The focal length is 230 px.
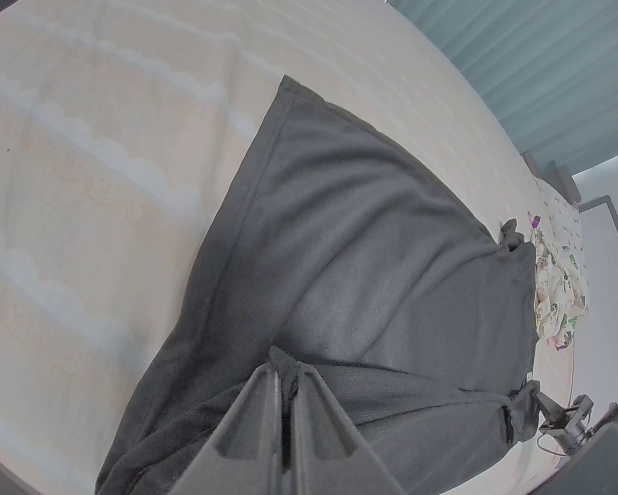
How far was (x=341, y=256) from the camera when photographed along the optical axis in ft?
0.503

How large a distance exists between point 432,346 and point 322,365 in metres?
0.115

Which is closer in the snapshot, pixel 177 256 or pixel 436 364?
pixel 177 256

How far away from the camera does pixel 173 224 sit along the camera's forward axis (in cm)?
10.9

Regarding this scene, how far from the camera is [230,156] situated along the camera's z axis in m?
0.138

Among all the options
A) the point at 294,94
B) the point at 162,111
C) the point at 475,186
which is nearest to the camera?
the point at 162,111

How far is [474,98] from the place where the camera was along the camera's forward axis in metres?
0.704

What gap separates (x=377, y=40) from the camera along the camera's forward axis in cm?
35.5

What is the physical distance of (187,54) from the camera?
0.141 m

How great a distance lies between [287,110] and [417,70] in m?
0.434

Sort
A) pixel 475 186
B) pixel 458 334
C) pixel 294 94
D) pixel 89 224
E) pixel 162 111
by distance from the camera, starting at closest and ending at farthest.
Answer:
pixel 89 224 → pixel 162 111 → pixel 294 94 → pixel 458 334 → pixel 475 186

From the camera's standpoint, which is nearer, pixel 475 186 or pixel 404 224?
pixel 404 224

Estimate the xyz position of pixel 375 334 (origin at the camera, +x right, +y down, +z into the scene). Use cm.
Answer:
(4.5, 5.8, 15.0)

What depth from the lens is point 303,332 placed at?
0.412ft

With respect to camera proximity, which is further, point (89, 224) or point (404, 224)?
point (404, 224)

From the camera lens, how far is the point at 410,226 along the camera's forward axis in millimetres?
203

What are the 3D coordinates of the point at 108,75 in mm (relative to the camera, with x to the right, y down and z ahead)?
(-136, -121, 104)

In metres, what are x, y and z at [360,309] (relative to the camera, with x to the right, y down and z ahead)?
(0.034, 0.040, 0.150)

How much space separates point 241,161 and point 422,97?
379 mm

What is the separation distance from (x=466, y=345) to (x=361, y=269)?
165mm

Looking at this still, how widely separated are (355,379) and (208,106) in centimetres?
20.0

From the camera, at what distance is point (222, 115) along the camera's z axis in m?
0.141

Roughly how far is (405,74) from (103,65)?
437mm
